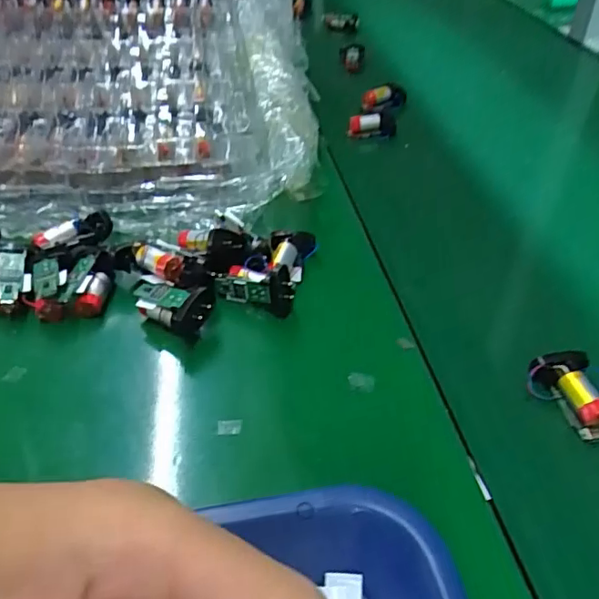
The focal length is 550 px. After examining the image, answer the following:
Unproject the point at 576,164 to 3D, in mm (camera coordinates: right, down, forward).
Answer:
(421, -205, 837)

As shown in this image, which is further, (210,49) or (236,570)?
(210,49)

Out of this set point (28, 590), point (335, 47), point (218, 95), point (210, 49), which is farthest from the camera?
point (335, 47)

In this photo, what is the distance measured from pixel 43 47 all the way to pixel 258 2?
252 millimetres

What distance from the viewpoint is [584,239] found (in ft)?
2.974

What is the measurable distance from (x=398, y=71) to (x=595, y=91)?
27.7cm

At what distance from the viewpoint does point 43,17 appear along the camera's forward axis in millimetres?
601

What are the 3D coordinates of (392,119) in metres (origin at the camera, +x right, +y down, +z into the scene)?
(0.097, -0.187, 0.573)

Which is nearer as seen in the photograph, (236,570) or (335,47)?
(236,570)

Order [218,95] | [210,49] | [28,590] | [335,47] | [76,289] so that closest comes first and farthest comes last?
[28,590] < [76,289] < [218,95] < [210,49] < [335,47]

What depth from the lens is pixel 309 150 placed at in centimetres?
47.6

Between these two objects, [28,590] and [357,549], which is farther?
[357,549]

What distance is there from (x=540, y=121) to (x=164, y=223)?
0.619 metres

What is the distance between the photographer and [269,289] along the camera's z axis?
13.92 inches

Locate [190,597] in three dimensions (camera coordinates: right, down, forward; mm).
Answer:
(-22, 60, 111)

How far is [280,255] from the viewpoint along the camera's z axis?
15.11 inches

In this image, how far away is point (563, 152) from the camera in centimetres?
82.3

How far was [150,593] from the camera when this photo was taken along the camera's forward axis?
0.361 feet

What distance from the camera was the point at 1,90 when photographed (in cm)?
44.0

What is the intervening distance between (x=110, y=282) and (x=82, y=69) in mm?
272

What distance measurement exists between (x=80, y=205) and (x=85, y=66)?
0.186 metres

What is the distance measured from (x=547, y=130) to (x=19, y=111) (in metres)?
0.694

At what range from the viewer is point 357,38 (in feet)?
2.466
